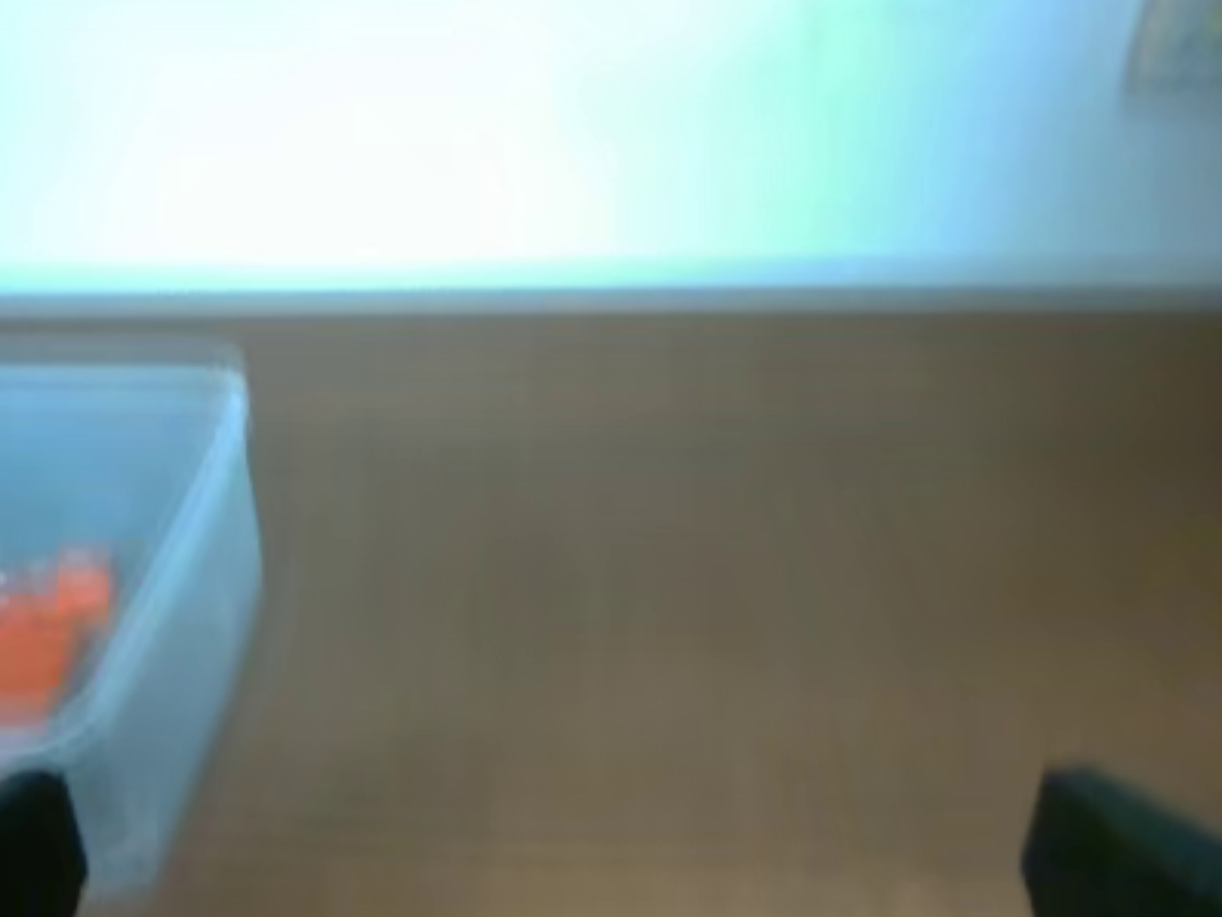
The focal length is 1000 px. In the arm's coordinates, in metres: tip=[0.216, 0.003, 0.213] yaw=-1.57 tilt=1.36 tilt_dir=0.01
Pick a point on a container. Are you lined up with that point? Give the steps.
Container: pixel (53, 447)
Where the gripper would land if lowered straight down: below the picture
Gap right in the picture ≈ -0.214 m
Gap up in the picture ≈ 0.285 m
Picture right, in the arm's axes = (cos(yaw), sin(yaw)) = (cos(-1.57), sin(-1.57)) = (0.001, -1.000)
Picture up, in the arm's axes = (-sin(yaw), cos(yaw)) = (1.000, 0.001)
Move = gap right × picture right + gap up × picture up = -0.214 × (0.001, -1.000) + 0.285 × (1.000, 0.001) = (0.285, 0.214) m
New position = tip + move = (0.216, 0.003) + (0.285, 0.214) = (0.501, 0.217) m
Distance to move = √(0.285² + 0.214²) = 0.356 m
Lined up (within 0.02 m)? 0.356 ≥ 0.02, so no
